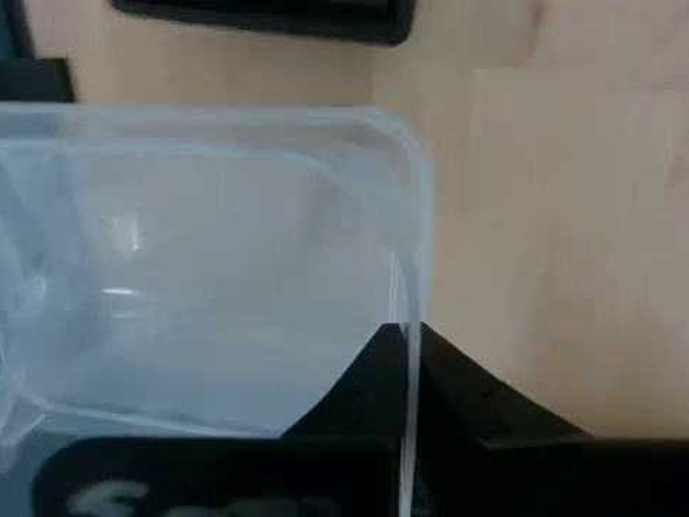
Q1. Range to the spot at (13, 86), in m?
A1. 0.26 m

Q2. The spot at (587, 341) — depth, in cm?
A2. 24 cm

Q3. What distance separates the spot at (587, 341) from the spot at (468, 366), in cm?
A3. 19 cm

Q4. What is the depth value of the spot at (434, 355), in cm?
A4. 8 cm

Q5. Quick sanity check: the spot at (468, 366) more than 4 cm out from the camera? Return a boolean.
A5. True

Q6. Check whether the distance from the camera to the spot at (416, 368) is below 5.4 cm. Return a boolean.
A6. False

